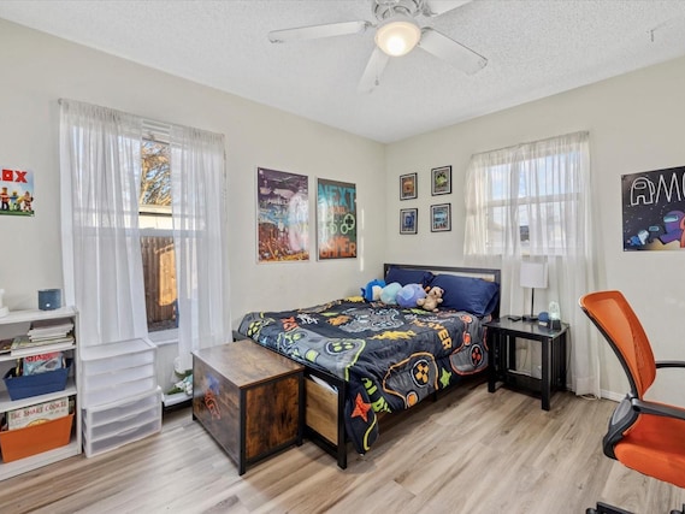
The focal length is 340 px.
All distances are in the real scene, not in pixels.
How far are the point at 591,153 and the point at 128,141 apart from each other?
3638 millimetres

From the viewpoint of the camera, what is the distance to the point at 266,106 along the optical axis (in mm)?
3279

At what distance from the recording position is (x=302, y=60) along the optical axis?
246cm

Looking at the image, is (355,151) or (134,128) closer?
(134,128)

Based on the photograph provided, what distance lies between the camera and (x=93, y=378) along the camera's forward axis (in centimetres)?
220

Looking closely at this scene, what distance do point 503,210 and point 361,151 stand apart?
1834 millimetres

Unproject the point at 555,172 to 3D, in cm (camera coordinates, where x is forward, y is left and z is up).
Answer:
(291, -189, 75)

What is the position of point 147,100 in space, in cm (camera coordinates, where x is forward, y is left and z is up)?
(262, 146, 118)

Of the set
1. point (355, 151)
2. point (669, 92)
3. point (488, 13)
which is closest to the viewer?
point (488, 13)

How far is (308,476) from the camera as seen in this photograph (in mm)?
1901

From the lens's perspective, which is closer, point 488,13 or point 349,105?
point 488,13

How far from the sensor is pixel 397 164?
4328mm

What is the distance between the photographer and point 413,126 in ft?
12.5

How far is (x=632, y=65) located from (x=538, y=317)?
2102 millimetres

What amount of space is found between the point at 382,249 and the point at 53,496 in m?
3.59

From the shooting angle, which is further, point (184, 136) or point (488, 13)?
point (184, 136)

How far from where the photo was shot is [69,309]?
218 cm

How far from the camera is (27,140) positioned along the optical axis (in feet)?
7.21

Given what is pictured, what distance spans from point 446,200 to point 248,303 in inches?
94.6

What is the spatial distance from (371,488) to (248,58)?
2.85 m

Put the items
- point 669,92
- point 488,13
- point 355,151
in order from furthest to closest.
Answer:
point 355,151
point 669,92
point 488,13

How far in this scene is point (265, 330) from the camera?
2683mm

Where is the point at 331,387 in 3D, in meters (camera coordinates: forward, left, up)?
(2.03, 0.06, -0.78)
